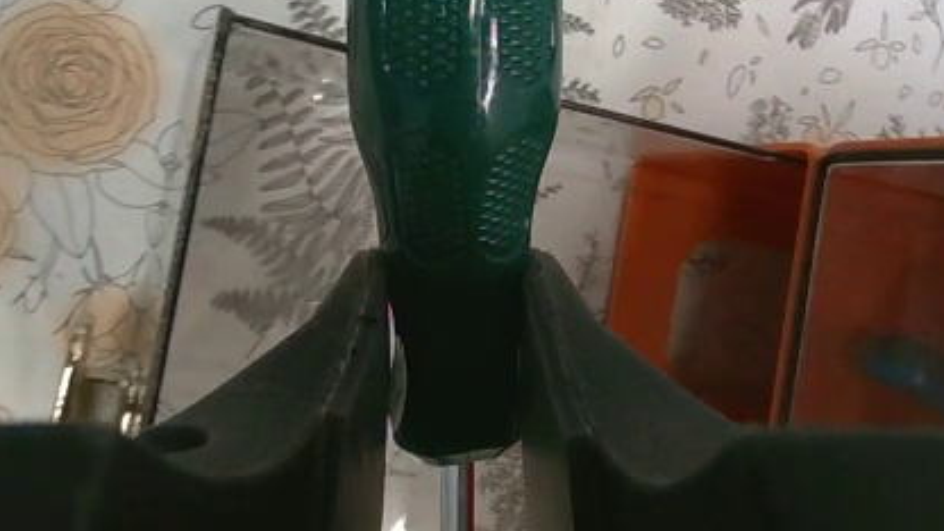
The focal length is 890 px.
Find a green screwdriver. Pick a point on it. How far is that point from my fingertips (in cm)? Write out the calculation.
Where the fingertips would meet: pixel (459, 274), depth ~ 14.9 cm
Green screwdriver: pixel (454, 3), depth ~ 11.7 cm
Forward = object depth - fingertip depth = 11.7 - 14.9 = -3.2 cm
Right of the fingertips ~ 0.0 cm
Down from the fingertips ~ -4.0 cm
Straight-line distance = sqrt(forward**2 + right**2 + down**2) = sqrt((-3.2)**2 + 0.0**2 + (-4.0)**2) = 5.1 cm
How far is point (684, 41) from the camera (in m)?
0.270
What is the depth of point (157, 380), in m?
0.211
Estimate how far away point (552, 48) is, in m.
0.125
